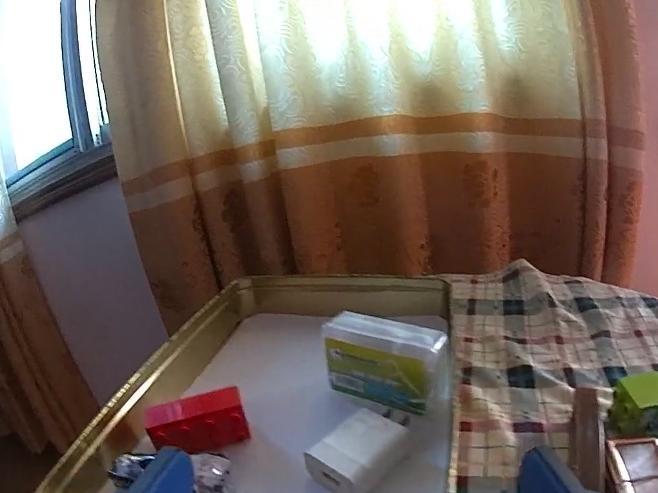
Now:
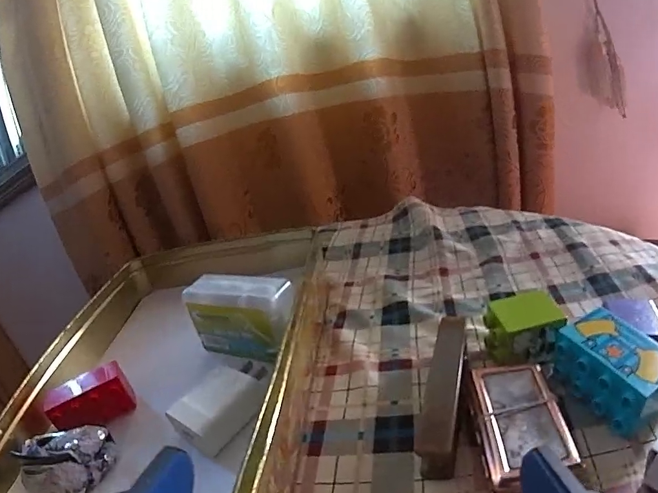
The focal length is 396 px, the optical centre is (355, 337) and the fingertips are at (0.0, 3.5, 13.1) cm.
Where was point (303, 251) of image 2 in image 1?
[430, 300]
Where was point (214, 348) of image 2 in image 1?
[343, 388]
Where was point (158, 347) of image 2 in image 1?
[270, 375]
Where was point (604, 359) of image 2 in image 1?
out of view
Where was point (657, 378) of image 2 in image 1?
out of view
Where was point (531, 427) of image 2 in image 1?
out of view
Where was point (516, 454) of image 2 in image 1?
out of view
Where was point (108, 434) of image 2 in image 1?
[228, 466]
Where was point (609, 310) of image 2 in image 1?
out of view
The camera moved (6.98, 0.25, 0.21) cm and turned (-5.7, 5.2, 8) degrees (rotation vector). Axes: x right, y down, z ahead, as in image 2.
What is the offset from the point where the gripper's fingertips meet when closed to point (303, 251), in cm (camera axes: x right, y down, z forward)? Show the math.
Match in image 1: (430, 300)
Lens distortion: small
Without the rotation = (430, 300) rotated by (5.7, -5.2, -8) degrees = (386, 253)
Shift in x = 386 - 303 = 83 px
Pixels from centre = 386 - 355 = 31 px
Depth = (focal length * move right - pixels from centre * move ahead) / shift = (396 * 6.98 - 31 * 0.21) / 83 = (2764.08 - 6.51) / 83 = 2757.57 / 83 = 33.2 cm
Right of the camera: about -4.5 cm
Down from the camera: about -7.4 cm
From the fingertips = (right, down, depth) - fingertips = (-4.5, -7.4, 33.2) - (0.0, 3.5, 13.1) = (-4.5, -10.9, 20.1) cm
Would closing now pinch that exact spot? no
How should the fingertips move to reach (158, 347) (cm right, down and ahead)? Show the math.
Match in image 1: (270, 375)
Lens distortion: too large to triangulate
Depth: about 29.0 cm
Right of the camera: about -15.8 cm
Down from the camera: about 0.8 cm
From the fingertips = (right, down, depth) - fingertips = (-15.8, 0.8, 29.0) - (0.0, 3.5, 13.1) = (-15.8, -2.7, 15.9) cm
Would closing now pinch that exact spot? no
